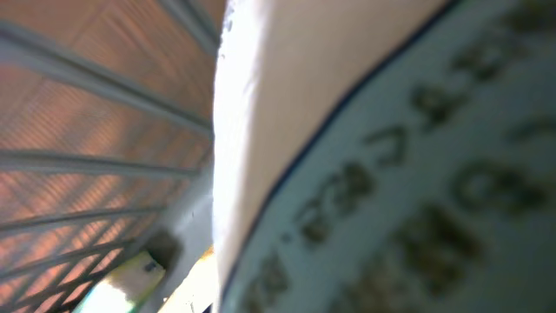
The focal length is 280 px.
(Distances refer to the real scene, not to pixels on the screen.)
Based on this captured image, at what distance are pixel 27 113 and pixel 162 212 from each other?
0.147 metres

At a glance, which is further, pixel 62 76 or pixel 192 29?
pixel 192 29

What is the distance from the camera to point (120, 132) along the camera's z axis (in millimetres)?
115

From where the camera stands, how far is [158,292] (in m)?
0.227

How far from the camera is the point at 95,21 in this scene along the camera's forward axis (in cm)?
7.4

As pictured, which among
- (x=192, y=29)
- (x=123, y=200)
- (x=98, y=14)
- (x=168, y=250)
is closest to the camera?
(x=98, y=14)

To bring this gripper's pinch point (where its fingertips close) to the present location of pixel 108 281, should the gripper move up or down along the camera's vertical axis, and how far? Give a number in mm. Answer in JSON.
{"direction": "down", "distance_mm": 46}

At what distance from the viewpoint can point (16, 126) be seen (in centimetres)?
8.0

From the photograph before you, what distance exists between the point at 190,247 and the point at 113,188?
10.1cm

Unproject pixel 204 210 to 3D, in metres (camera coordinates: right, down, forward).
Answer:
(-0.060, 0.043, 0.224)

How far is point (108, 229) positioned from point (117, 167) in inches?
2.46

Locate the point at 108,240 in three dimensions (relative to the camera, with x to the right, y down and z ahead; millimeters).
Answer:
(-112, 54, 181)

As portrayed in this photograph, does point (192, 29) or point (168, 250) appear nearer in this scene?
point (192, 29)

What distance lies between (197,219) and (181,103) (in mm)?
122

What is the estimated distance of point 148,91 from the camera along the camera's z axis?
10.9cm

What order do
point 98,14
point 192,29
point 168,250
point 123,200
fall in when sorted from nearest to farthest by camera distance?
point 98,14, point 192,29, point 123,200, point 168,250

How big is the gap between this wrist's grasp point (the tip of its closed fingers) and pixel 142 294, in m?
0.144

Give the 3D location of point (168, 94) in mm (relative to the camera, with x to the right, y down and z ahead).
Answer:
(-47, -27, 119)

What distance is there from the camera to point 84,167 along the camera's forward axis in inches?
4.48

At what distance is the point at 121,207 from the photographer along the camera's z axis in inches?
6.36

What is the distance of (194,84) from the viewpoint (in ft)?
0.419

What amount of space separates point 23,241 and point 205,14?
122 millimetres

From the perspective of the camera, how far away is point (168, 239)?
22.7 centimetres

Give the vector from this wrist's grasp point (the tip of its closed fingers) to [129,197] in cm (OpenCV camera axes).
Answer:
(-8.5, -1.0, 6.5)

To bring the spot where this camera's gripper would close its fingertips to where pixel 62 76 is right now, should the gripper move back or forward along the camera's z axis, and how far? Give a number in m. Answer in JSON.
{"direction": "back", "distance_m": 0.017}

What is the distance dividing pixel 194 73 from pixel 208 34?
0.74 inches
